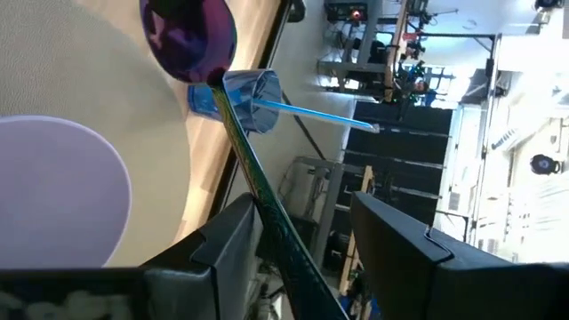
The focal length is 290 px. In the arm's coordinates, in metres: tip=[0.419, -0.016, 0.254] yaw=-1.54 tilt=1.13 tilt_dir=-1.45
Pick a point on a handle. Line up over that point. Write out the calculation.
Handle: at (268, 213)
Spot straight below the gripper: (13, 145)
Offset right in the image ≈ -0.017 m, after correcting for the viewing angle (in raw pixels, the point is right of the landing spot)
Offset up in the image ≈ 0.004 m
Image right, in the arm's axes = (cos(yaw), sin(yaw)) = (cos(-1.54), sin(-1.54)) = (0.031, -1.000)
Image up, in the arm's axes = (-sin(yaw), cos(yaw)) = (1.000, 0.031)
Move = offset right * image right + offset up * image up = -0.017 * (0.031, -1.000) + 0.004 * (1.000, 0.031) = (0.003, 0.017) m
Goal = tip + move = (0.419, -0.016) + (0.003, 0.017) = (0.422, 0.001) m
Distance to move = sqrt(0.003^2 + 0.017^2) = 0.017 m
Lined up already (within 0.02 m)? 0.017 < 0.02, so yes
